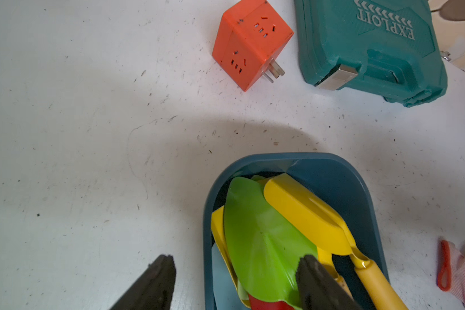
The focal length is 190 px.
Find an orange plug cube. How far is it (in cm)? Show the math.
Location: (251, 40)
Edges: (225, 12), (276, 71)
Span in the image = √((276 − 225)² + (71 − 12)²) = 78 px
True span ≈ 8.2 cm
Depth = focal length × true span ÷ span in the image = 190 × 8.2 ÷ 78 = 20.0 cm
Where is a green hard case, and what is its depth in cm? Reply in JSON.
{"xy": [371, 40], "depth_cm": 26.0}
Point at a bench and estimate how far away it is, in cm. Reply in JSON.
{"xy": [54, 134], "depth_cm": 16.8}
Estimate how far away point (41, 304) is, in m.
0.143
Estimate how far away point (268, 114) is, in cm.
24.5
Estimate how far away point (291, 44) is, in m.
0.286
